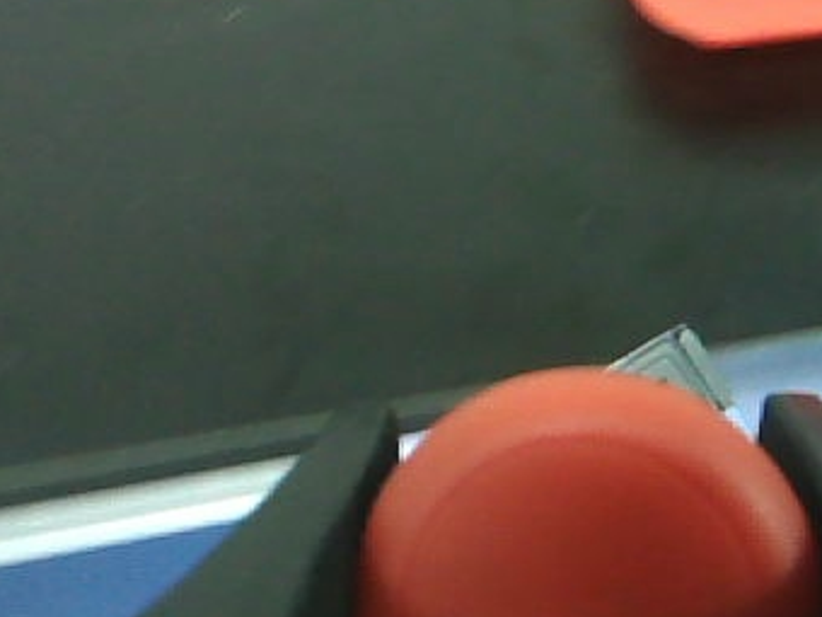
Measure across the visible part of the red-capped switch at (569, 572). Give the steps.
Real size ≈ 3.7 cm
Endpoints: (361, 572), (818, 572)
Size in the image = 818 − 361 = 457 px
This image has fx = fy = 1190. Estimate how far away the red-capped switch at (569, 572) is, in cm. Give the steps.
Distance from the camera = focal length × real size ÷ size in the image = 1190 × 3.7 ÷ 457 = 9.6 cm
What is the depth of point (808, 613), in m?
0.097
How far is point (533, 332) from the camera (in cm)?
41.6
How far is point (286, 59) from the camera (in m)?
0.499
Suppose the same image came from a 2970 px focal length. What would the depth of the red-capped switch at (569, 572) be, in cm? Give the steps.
Distance from the camera = focal length × real size ÷ size in the image = 2970 × 3.7 ÷ 457 = 24.0 cm
